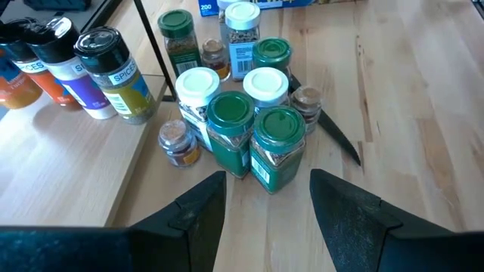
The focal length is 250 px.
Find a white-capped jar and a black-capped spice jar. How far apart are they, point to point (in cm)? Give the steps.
White-capped jar: pixel (266, 81), depth ~ 23.9 cm
Black-capped spice jar: pixel (101, 50), depth ~ 22.3 cm
Difference across the image ~ 15.5 cm
Depth difference = 23.9 - 22.3 = 1.6 cm
Total distance = sqrt(difference across the image**2 + depth difference**2) = sqrt(15.5**2 + 1.6**2) = 15.6 cm
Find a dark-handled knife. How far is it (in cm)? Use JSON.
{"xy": [325, 121], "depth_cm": 33.3}
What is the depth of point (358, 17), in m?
0.466
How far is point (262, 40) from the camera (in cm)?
27.5
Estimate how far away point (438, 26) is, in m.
0.441
